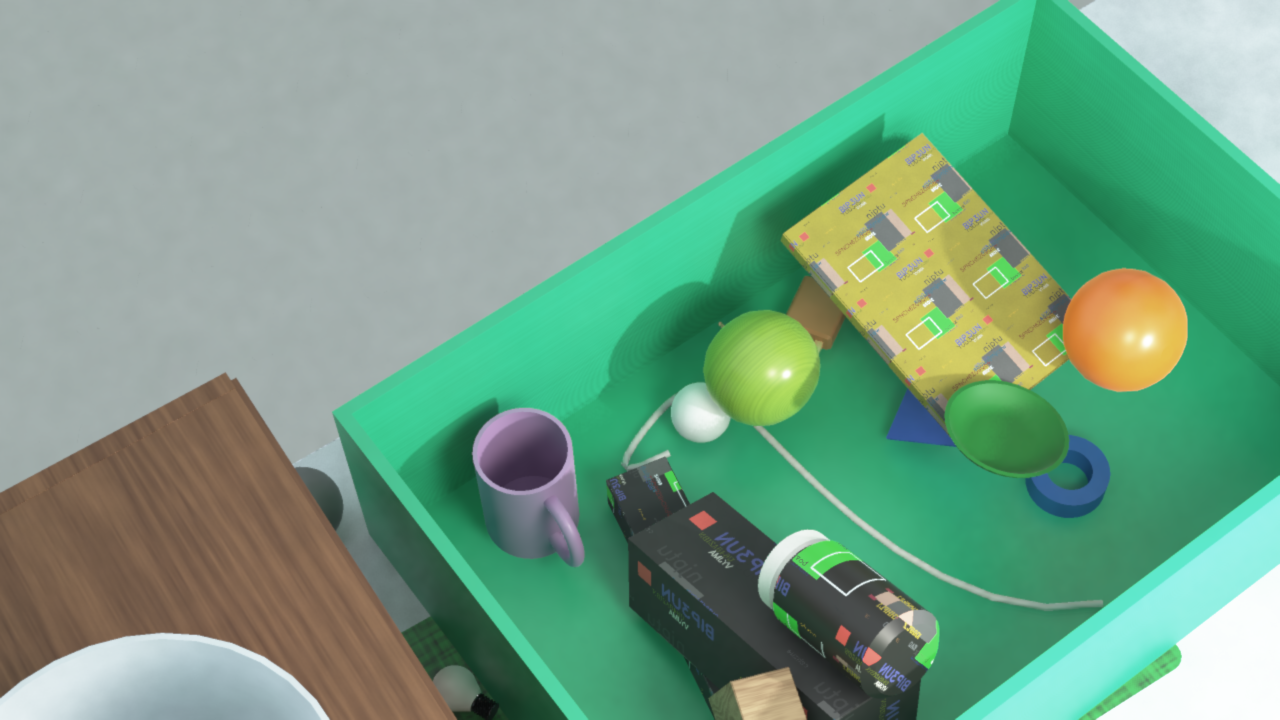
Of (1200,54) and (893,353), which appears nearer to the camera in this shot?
(893,353)

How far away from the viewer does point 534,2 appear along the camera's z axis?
9.225 feet

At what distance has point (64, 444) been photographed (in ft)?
8.039

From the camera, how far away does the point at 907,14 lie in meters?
2.784

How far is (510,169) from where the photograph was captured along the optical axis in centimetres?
265.7

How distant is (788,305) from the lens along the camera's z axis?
1.495m

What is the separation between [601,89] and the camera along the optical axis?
2726 millimetres

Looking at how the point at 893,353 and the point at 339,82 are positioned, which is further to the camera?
the point at 339,82

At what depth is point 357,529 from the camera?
140.8cm

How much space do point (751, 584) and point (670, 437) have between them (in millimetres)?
189

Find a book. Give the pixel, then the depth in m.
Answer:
[933, 279], 1.361 m

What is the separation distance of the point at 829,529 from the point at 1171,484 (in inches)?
9.61

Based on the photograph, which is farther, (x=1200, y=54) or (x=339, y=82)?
(x=339, y=82)

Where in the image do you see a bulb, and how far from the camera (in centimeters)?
(464,692), 131.3 centimeters

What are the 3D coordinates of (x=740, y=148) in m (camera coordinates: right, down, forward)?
(0.134, -0.282, 2.667)

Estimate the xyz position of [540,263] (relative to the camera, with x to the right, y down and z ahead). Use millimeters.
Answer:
(-128, -124, 2576)

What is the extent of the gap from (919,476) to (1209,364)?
236 millimetres

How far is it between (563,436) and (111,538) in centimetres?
33.4

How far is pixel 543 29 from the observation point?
2.785 metres
